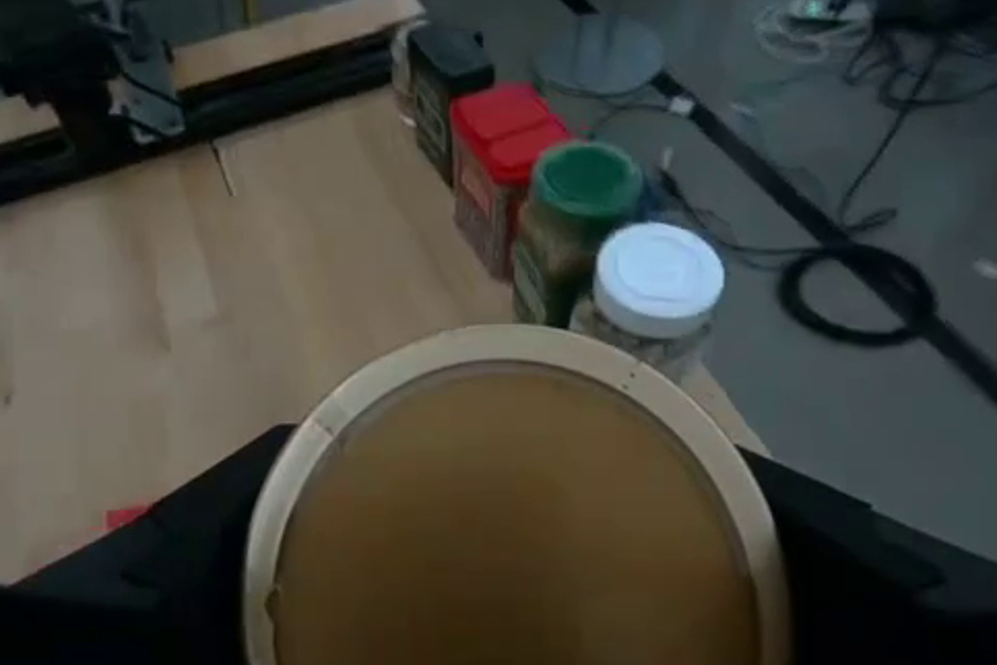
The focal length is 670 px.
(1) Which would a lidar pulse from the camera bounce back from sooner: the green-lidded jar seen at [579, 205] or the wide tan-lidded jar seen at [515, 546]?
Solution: the wide tan-lidded jar
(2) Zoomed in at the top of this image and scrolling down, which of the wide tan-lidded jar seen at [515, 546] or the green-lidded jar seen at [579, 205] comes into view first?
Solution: the green-lidded jar
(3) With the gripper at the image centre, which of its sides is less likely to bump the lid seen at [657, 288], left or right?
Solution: left
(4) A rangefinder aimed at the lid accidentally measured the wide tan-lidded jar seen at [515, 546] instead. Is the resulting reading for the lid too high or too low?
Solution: too low
